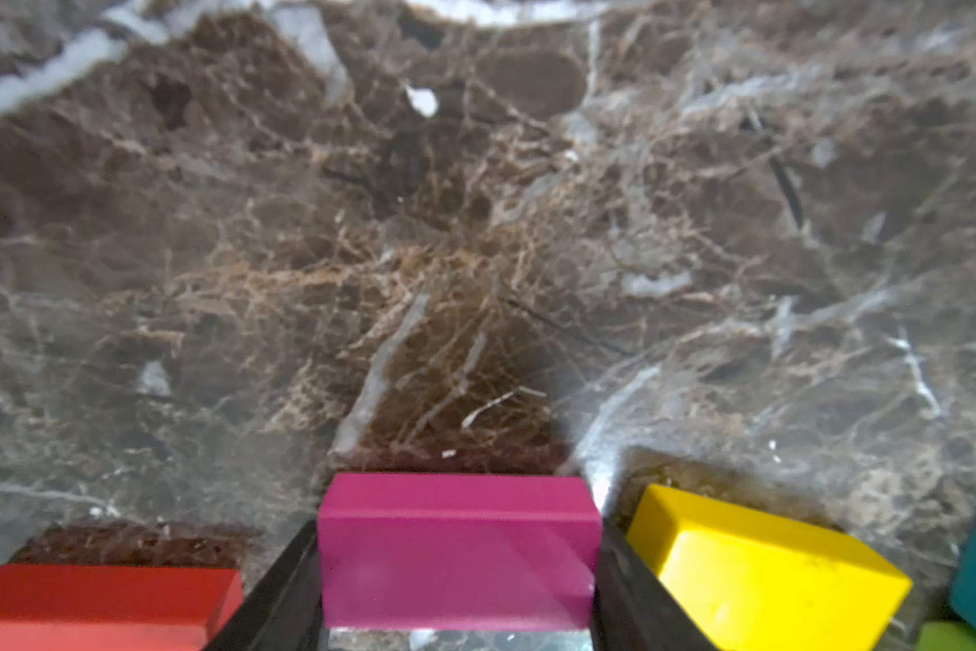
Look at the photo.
Find the depth of the magenta block @ [443, 553]. Measure in centimetres. A rough figure will do. Spell it out.
eight centimetres

What is the longest dimension of the magenta block @ [443, 553] in centimetres? A rough figure will do. Spell it out.
six centimetres

please estimate depth for the yellow brick @ [787, 590]
Measure in centimetres. A rough figure will do. Spell it out.
nine centimetres

